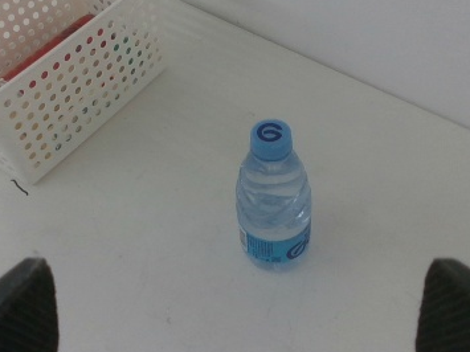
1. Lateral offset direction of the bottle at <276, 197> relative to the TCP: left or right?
Right for the bottle at <276, 197>.
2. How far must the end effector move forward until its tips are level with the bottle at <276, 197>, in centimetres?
I'd say 33.1 centimetres.
